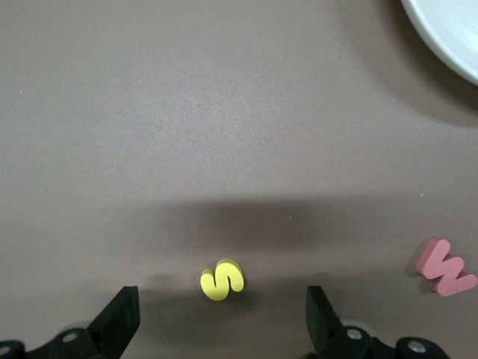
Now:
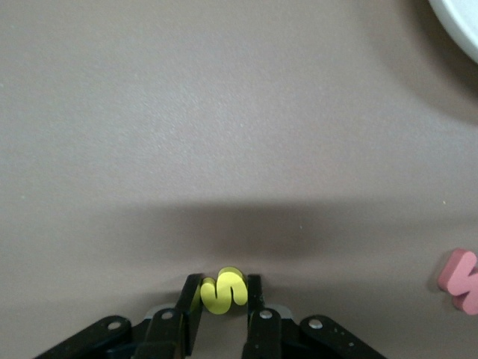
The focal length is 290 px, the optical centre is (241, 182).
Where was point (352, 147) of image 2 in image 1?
[337, 145]
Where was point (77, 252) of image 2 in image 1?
[90, 240]
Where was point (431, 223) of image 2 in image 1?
[410, 214]
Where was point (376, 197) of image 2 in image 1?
[359, 190]
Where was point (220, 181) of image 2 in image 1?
[217, 176]
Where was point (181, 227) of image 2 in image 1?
[182, 218]
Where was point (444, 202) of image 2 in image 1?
[422, 194]
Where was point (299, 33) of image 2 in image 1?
[289, 40]
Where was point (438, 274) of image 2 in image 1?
[416, 261]
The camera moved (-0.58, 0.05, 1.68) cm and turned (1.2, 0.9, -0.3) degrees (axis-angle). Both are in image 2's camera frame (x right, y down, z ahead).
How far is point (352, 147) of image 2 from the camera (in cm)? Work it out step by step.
Same point in image 1: (337, 145)
Lens distortion: small
Without the rotation = (337, 145) rotated by (-1.2, -0.9, 0.3) degrees = (332, 152)
Disparity in x = 332 − 352 = -20 px
Pixels from centre = 332 − 241 = 91 px
Depth = (focal length × move right − pixels from centre × move ahead) / disparity = (290 × (-0.58) − 91 × 1.68) / (-20) = (-168.2 − 152.88) / (-20) = -321.08 / (-20) = 16.1 cm
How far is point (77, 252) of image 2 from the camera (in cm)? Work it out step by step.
Same point in image 1: (90, 240)
Lens distortion: small
Without the rotation = (90, 240) rotated by (-1.2, -0.9, 0.3) degrees = (83, 246)
Disparity in x = 83 − 77 = 6 px, too small to triangulate
Estimated depth ≈ 15.6 cm
